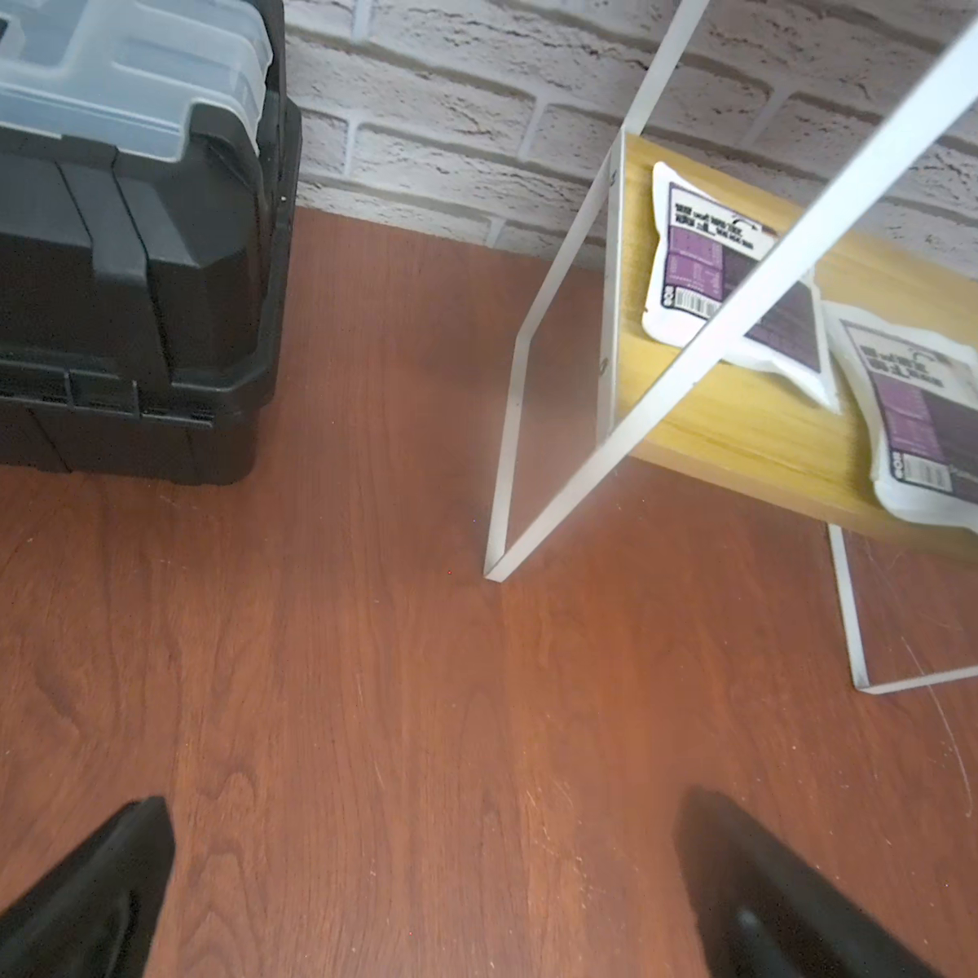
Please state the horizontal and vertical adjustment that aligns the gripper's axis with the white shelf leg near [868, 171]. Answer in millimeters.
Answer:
Go 98 millimeters to the right and 95 millimeters up.
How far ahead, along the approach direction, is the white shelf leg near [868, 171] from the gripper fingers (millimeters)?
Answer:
79 millimeters from the fingertips.
